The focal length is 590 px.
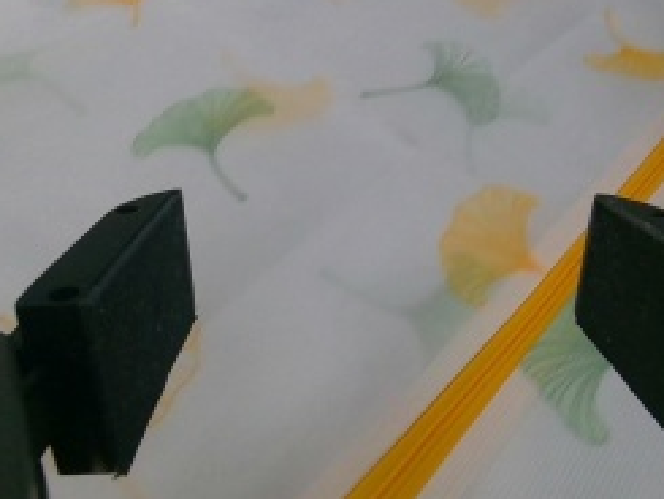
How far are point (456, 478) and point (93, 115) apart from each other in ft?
0.617

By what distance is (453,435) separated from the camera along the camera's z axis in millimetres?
159

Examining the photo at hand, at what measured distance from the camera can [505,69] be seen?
0.858 feet

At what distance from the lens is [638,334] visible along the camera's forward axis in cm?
9.1

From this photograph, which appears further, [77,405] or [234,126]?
[234,126]

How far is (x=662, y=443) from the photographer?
159 mm

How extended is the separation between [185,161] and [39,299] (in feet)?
0.513

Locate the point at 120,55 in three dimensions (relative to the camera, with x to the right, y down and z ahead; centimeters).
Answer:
(-9.3, -8.6, 26.1)

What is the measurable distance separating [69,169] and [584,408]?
189 mm

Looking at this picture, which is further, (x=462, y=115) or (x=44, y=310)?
(x=462, y=115)

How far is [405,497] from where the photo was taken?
0.488 ft

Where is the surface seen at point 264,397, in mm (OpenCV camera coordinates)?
(-19, 41, 165)

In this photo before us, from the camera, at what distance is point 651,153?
230 millimetres

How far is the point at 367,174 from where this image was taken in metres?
0.218

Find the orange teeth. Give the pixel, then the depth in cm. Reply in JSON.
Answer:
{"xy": [532, 326], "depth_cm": 18.1}

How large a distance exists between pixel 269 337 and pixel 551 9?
0.751 ft

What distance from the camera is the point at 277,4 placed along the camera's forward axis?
0.291 meters

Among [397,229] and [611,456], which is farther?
[397,229]
